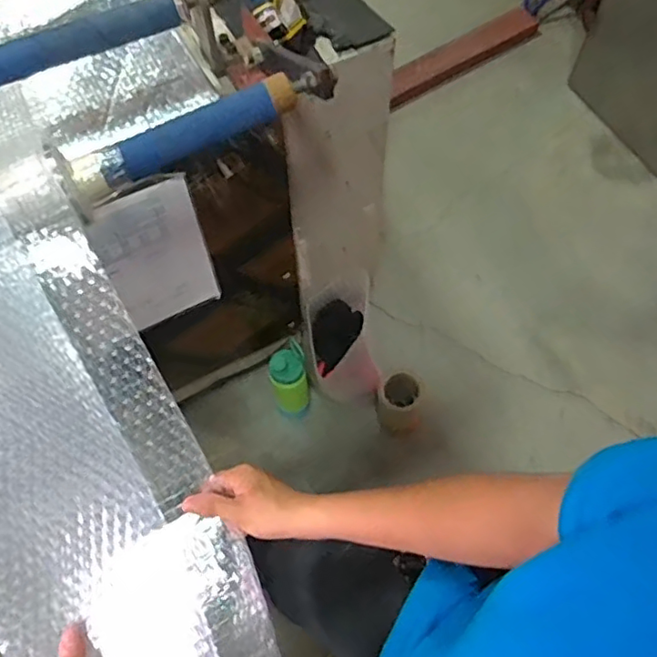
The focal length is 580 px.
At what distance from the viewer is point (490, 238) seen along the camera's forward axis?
139.4 cm

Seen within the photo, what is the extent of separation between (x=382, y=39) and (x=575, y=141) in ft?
3.56

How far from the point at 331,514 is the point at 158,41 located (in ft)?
1.99

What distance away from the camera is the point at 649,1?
150.7 cm

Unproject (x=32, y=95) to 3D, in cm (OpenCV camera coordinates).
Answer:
(-34.3, -27.1, 67.6)

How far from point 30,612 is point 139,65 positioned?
606mm

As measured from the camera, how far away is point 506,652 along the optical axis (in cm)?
31.8

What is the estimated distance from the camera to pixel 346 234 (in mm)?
1045

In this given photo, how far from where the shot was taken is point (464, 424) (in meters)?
1.20

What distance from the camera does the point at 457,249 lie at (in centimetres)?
137.4

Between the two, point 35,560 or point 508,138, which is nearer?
point 35,560

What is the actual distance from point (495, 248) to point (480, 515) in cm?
104.5

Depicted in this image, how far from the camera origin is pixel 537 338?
1.37 m

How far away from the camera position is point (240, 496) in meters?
0.53

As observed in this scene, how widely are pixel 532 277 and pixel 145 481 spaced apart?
3.626ft

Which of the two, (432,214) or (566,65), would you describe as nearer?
(432,214)

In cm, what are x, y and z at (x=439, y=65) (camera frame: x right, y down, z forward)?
(34.0, -80.3, 177.8)

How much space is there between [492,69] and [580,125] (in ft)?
0.99

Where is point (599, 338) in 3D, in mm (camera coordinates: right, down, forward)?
(627, 24, 1349)

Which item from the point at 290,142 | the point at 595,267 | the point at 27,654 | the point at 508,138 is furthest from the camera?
the point at 508,138

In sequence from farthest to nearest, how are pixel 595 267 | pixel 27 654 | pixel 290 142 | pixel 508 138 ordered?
pixel 508 138 > pixel 595 267 > pixel 290 142 > pixel 27 654

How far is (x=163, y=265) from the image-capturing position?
0.84 metres
